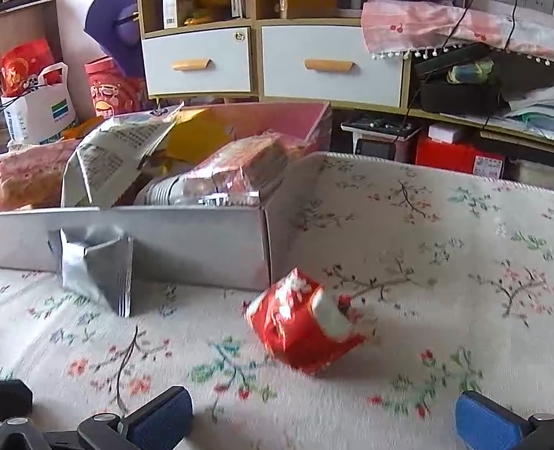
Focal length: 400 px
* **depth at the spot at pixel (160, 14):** 1.11 m
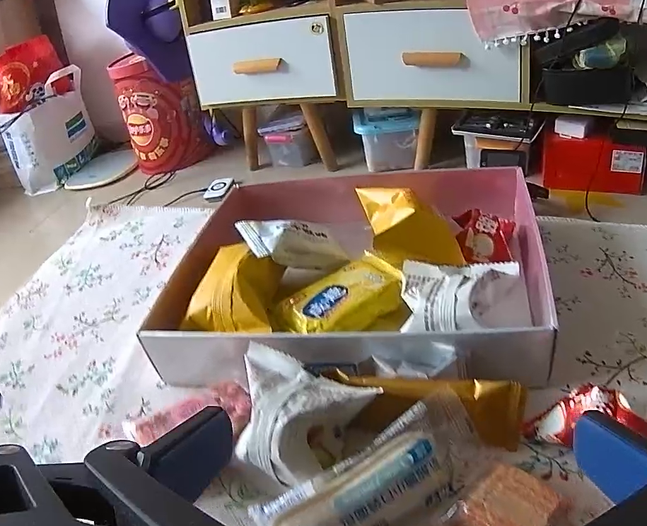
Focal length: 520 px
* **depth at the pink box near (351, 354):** 0.28 m
